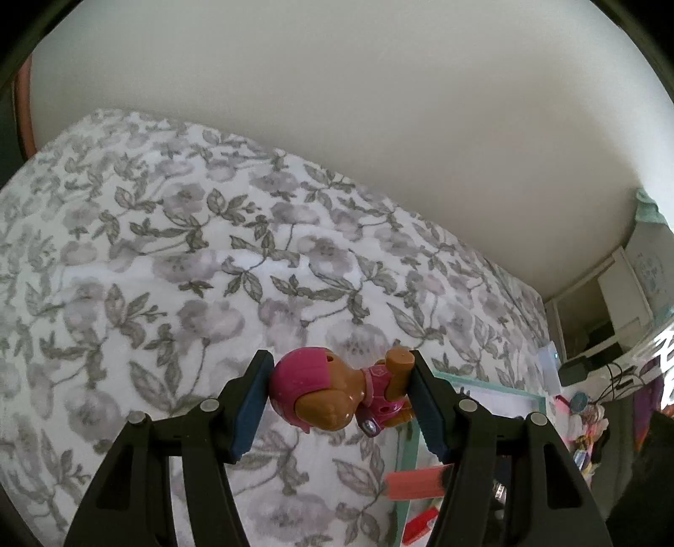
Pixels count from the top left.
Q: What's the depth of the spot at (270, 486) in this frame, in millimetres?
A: 174 mm
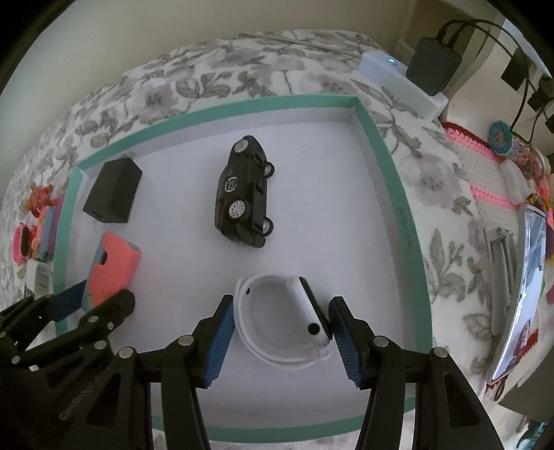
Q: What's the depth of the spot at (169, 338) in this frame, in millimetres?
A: 123 mm
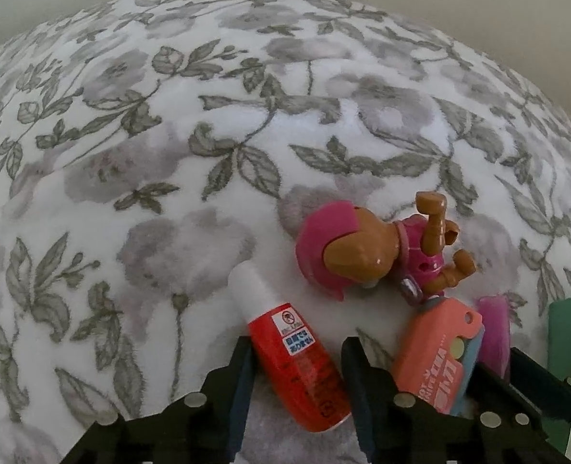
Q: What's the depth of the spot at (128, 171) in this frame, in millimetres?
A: 145 mm
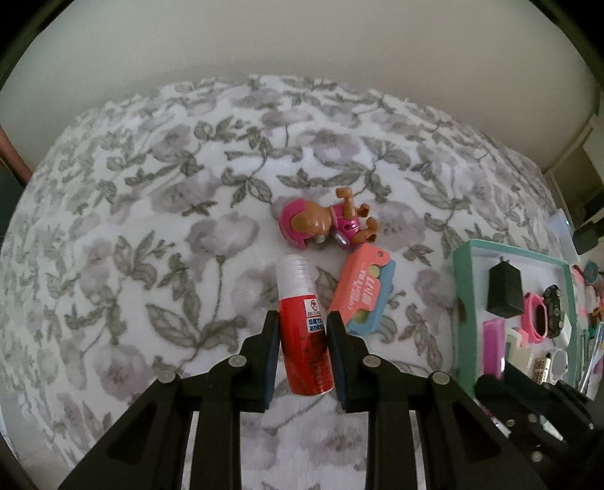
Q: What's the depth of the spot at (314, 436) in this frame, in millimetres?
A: 143 mm
